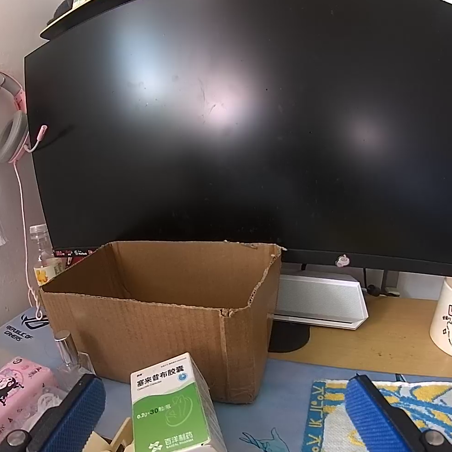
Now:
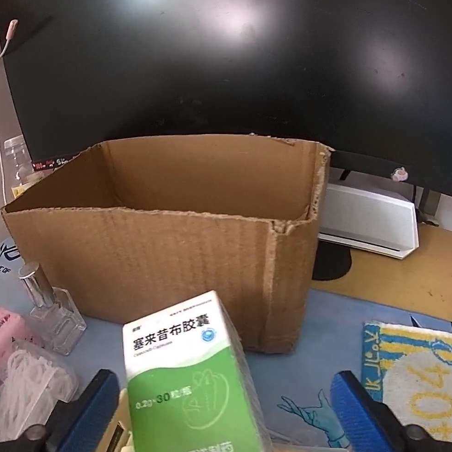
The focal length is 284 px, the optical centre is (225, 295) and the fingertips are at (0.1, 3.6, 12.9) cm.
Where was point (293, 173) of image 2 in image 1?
[257, 270]
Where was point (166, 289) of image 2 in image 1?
[160, 355]
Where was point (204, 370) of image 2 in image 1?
[179, 395]
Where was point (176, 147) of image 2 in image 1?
[169, 251]
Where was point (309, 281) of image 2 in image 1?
[263, 351]
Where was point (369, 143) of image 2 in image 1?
[327, 238]
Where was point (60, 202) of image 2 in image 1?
[85, 289]
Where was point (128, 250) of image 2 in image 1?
[135, 328]
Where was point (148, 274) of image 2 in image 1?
[148, 344]
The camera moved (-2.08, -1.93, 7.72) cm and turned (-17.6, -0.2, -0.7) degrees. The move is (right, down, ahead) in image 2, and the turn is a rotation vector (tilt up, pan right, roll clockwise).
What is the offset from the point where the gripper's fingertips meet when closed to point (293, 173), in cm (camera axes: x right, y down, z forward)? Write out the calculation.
In image 1: (257, 270)
Lens distortion: too large to triangulate
Depth: about 23.3 cm
Right of the camera: about 6.1 cm
Down from the camera: about -11.0 cm
Offset = (right, down, depth) - fingertips = (6.1, -11.0, 23.3) - (0.1, 3.6, 12.9) = (6.0, -14.6, 10.4) cm
If I closed now, would that point be between the fingertips? no
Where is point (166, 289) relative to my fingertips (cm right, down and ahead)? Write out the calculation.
In image 1: (160, 355)
Lens distortion: too large to triangulate
Depth: about 15.3 cm
Right of the camera = (x - centre x) * depth / focal length = (166 - 225) * 15.3 / 284 = -3.2 cm
Down from the camera = (y - centre y) * depth / focal length = (289 - 295) * 15.3 / 284 = -0.3 cm
Offset = (right, down, depth) - fingertips = (-3.2, -0.3, 15.3) - (0.1, 3.6, 12.9) = (-3.3, -3.9, 2.4) cm
If I closed now, would that point be between the fingertips? no
